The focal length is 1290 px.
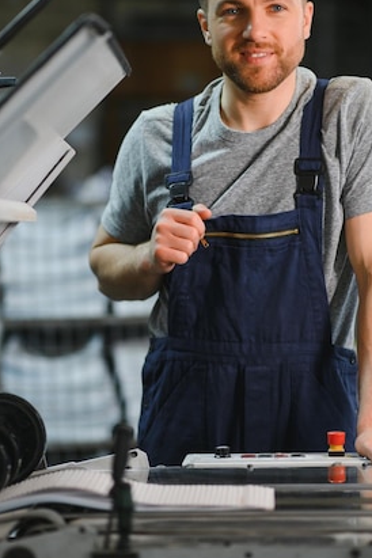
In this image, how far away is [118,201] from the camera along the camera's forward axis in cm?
244

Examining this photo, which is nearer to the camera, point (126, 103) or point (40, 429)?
point (40, 429)

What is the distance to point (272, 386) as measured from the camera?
2.18m

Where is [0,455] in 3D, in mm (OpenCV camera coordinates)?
(-232, 221, 1623)

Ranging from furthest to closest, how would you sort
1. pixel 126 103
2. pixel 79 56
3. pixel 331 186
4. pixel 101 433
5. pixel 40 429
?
pixel 126 103 → pixel 101 433 → pixel 331 186 → pixel 40 429 → pixel 79 56

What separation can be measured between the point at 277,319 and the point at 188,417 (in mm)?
233

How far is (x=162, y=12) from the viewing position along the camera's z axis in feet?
41.0

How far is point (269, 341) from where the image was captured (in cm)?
219

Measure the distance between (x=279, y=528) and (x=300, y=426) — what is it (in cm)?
70

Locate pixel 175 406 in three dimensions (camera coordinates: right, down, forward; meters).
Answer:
(-0.02, 0.22, 2.24)

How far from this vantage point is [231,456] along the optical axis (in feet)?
6.38

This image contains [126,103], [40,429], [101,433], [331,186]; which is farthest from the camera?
[126,103]

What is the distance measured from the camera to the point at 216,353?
87.4 inches

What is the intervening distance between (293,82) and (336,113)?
0.36 feet

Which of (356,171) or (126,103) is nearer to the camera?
(356,171)

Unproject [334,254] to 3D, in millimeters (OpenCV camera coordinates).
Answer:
(260, -43, 2241)

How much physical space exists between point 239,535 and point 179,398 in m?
0.77

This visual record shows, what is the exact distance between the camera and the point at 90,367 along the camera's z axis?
439cm

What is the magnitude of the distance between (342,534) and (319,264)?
788mm

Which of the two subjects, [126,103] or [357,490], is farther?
[126,103]

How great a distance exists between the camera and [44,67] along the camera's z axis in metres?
1.43

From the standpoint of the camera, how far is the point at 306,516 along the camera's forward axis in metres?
1.53

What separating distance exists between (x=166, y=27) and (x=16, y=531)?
36.6ft
